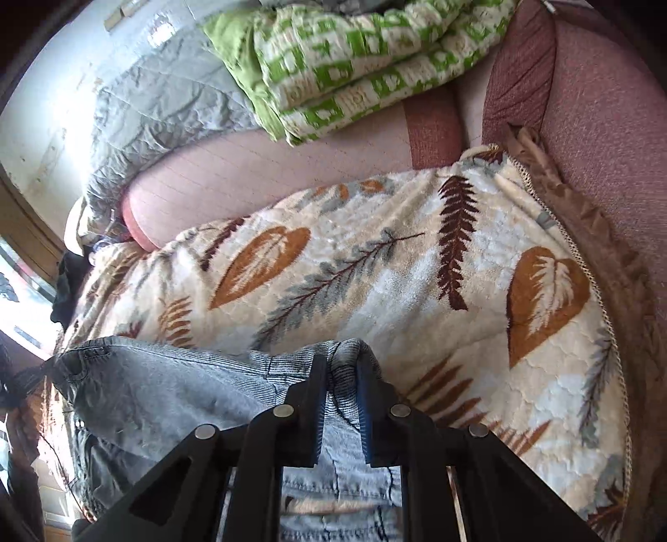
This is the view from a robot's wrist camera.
Question: Say the depth of point column 158, row 120. I need it in inches.
Answer: 11.4

Question: Which has more distance from the camera: point column 508, row 435 or point column 228, row 317?
Answer: point column 228, row 317

Question: How far away does point column 299, row 489 sit from the point where this was shot, in inches?
Answer: 7.1

